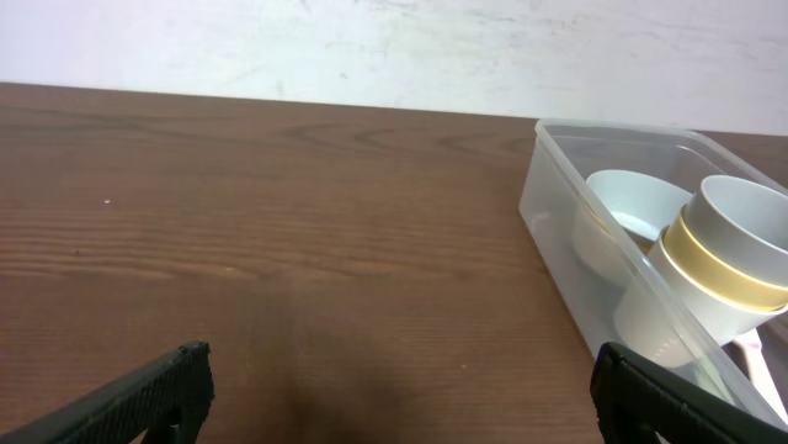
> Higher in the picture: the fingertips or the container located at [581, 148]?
The container located at [581, 148]
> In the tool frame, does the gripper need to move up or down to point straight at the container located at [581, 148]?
Down
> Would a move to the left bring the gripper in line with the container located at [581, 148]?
No
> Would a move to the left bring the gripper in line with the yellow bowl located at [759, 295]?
No
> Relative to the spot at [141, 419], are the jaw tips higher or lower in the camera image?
Higher
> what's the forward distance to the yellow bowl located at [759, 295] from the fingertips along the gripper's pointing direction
110 mm
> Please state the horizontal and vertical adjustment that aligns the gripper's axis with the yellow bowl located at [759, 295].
Right by 203 mm, down by 61 mm
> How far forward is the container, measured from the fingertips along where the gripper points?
311 mm
